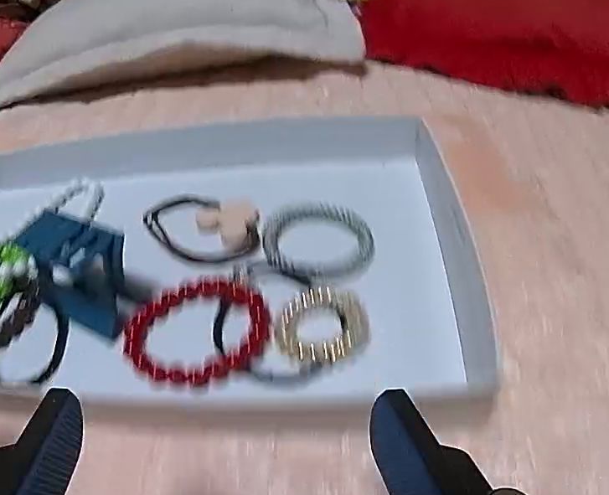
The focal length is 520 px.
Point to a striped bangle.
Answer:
[317, 242]

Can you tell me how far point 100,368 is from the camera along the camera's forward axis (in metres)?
0.225

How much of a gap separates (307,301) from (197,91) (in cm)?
30.0

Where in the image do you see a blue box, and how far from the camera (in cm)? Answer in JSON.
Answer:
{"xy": [89, 271], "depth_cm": 21.8}

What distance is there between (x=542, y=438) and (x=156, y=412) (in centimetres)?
15.5

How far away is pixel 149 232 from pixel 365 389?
0.539 feet

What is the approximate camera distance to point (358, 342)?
0.226 metres

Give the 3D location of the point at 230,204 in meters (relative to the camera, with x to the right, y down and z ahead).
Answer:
(-0.043, -0.025, 0.303)

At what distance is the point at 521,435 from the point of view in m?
0.187

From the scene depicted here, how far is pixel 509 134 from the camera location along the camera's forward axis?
0.367 meters

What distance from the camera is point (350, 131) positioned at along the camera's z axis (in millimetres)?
335

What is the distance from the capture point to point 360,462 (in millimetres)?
185

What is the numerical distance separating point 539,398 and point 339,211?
15.0cm

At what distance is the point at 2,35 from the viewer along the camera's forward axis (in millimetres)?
537

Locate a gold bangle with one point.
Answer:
(322, 330)

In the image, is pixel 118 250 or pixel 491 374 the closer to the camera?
pixel 491 374

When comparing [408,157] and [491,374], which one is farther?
[408,157]

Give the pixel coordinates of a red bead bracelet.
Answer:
[193,334]

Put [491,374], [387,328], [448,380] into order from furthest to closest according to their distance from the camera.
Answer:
[387,328], [448,380], [491,374]

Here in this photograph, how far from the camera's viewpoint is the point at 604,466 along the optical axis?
17.0 cm

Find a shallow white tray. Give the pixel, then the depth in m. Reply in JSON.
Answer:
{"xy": [456, 208], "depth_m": 0.255}

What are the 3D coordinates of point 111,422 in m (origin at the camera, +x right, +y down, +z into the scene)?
(-0.079, 0.073, 0.196)
